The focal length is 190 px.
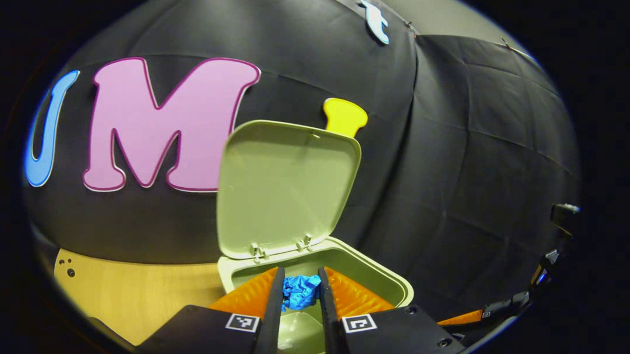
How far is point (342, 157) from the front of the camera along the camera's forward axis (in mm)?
259

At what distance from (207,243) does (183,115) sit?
0.366 m

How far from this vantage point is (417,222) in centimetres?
62.3

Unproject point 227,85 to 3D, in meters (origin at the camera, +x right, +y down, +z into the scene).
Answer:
(-0.167, -0.209, 0.298)

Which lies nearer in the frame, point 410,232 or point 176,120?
point 176,120

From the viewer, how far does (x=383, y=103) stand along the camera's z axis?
55.6 centimetres

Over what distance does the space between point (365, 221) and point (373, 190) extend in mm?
158

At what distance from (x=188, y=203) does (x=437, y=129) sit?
0.839m

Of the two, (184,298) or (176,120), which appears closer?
(176,120)

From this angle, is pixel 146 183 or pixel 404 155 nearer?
pixel 146 183

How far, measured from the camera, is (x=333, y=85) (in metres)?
0.428

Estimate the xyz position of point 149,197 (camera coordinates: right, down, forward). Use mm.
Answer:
(-349, 43, 276)

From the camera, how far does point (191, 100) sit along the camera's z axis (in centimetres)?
26.9

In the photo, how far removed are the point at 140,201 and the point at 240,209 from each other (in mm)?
298

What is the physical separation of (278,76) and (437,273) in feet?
2.884

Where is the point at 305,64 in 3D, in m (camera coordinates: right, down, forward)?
(-0.015, -0.303, 0.364)

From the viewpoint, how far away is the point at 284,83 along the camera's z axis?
0.359 m

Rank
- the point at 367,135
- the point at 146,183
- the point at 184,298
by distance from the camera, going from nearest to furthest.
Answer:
the point at 146,183
the point at 184,298
the point at 367,135

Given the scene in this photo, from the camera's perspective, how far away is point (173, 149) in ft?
0.923

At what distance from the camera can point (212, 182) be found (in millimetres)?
351

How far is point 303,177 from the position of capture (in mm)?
233

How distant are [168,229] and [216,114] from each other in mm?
322

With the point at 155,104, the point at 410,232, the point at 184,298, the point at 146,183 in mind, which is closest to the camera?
the point at 155,104
